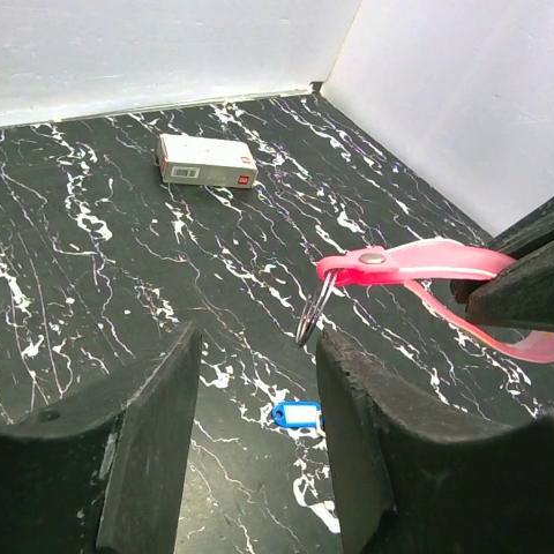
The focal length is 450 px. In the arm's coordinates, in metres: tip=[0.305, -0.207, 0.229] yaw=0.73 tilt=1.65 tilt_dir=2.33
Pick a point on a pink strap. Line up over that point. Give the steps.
Pink strap: at (433, 259)
Going straight down, the gripper lands at: (153, 529)
Gap right in the image ~ 0.044 m
Gap up in the image ~ 0.012 m
Image right, in the arm's axes = (cos(yaw), sin(yaw)) = (cos(0.73), sin(0.73)) = (0.745, 0.667)
Image up, in the arm's axes = (-sin(yaw), cos(yaw)) = (-0.667, 0.745)
Move = gap right * image right + gap up * image up = 0.044 * (0.745, 0.667) + 0.012 * (-0.667, 0.745) = (0.025, 0.038) m
Goal = tip + move = (0.305, -0.207) + (0.025, 0.038) = (0.330, -0.169) m
Length of the move = sqrt(0.025**2 + 0.038**2) = 0.045 m
Already lined up (within 0.02 m)? 0.045 >= 0.02, so no
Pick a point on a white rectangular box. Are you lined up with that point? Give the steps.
White rectangular box: at (192, 161)
Going straight down, the gripper lands at: (153, 529)
Gap right in the image ~ -0.026 m, ignoring height (the point only appears right of the landing spot because of the viewpoint)
Gap up in the image ~ 0.375 m
Image right, in the arm's axes = (cos(yaw), sin(yaw)) = (cos(0.73), sin(0.73)) = (0.745, 0.667)
Image up, in the arm's axes = (-sin(yaw), cos(yaw)) = (-0.667, 0.745)
Move = gap right * image right + gap up * image up = -0.026 * (0.745, 0.667) + 0.375 * (-0.667, 0.745) = (-0.269, 0.262) m
Goal = tip + move = (0.305, -0.207) + (-0.269, 0.262) = (0.036, 0.055) m
Length of the move = sqrt((-0.269)**2 + 0.262**2) = 0.376 m
Lined up (within 0.02 m)? 0.376 >= 0.02, so no
